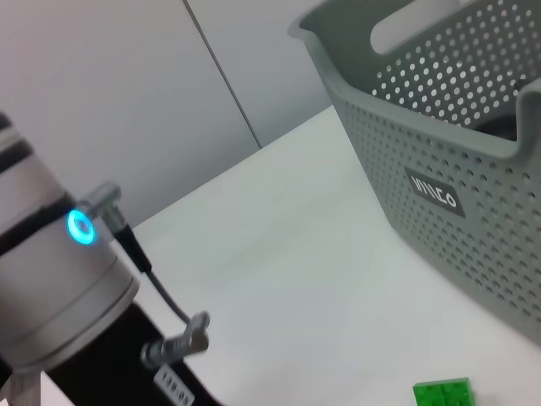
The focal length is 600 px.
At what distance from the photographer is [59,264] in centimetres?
27.4

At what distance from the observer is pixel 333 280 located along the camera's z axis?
1.659 ft

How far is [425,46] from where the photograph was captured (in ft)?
1.714

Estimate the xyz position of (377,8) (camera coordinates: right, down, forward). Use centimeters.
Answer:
(8.7, -15.8, 49.9)

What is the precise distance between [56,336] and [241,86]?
0.605m

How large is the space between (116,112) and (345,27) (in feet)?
1.319

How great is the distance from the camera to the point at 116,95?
31.18 inches

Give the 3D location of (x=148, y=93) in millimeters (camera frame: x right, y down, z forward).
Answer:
(-160, -143, 802)

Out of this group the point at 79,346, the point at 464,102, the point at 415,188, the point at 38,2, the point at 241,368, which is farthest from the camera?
the point at 38,2

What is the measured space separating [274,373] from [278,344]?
0.096 ft

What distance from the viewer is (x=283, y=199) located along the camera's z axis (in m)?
0.665

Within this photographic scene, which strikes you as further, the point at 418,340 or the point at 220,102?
the point at 220,102

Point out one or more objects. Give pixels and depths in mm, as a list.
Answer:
- green block (442, 395): 354 mm

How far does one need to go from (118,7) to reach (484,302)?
1.890ft

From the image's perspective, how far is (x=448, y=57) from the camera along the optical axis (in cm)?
53.1

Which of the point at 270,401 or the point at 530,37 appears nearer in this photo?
the point at 270,401

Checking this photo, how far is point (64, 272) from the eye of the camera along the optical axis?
27.5 centimetres

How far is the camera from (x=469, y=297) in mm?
419
